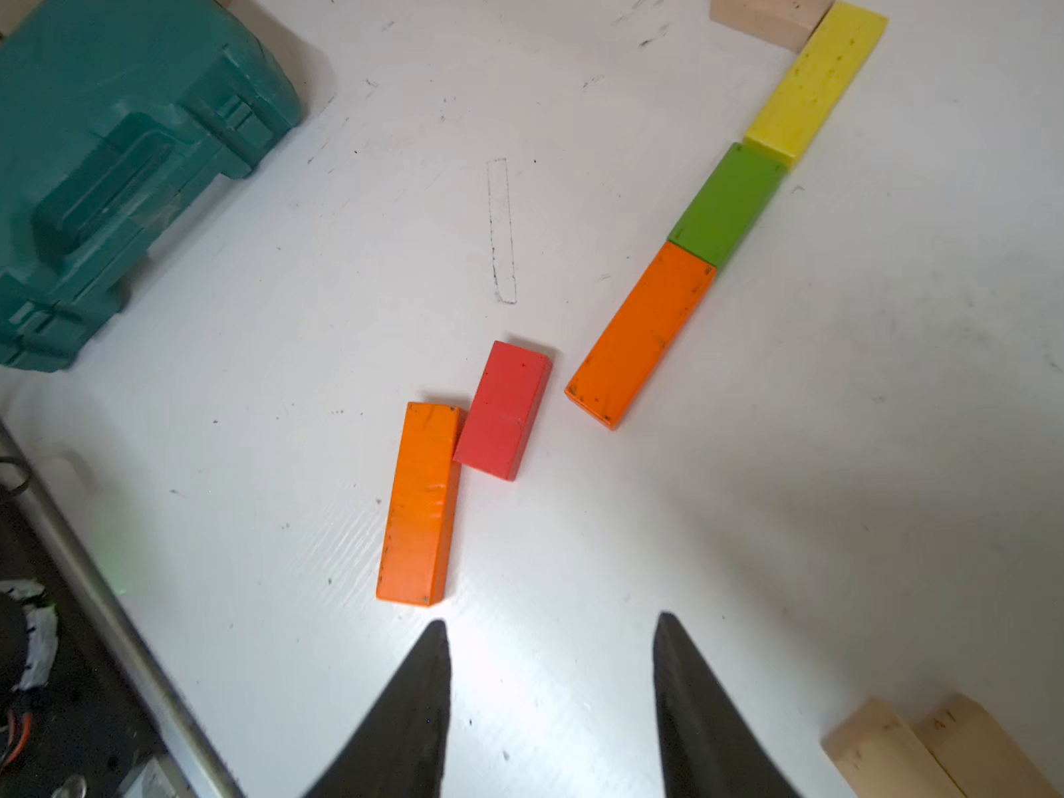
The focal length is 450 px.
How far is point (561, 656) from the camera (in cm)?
20.2
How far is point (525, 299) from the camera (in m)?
0.248
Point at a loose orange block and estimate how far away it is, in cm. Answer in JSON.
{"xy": [421, 501], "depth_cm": 21.6}
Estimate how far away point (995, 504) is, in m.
0.187
